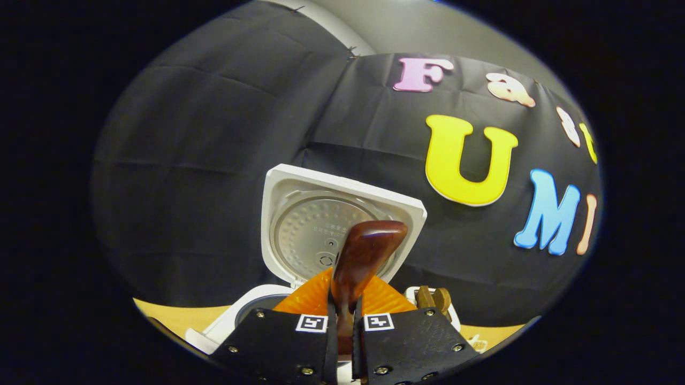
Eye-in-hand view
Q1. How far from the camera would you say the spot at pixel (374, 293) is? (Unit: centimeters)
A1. 9.3 centimeters

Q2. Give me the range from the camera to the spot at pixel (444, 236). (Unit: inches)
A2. 17.7 inches

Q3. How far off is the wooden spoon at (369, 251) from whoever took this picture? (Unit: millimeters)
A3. 74 millimeters

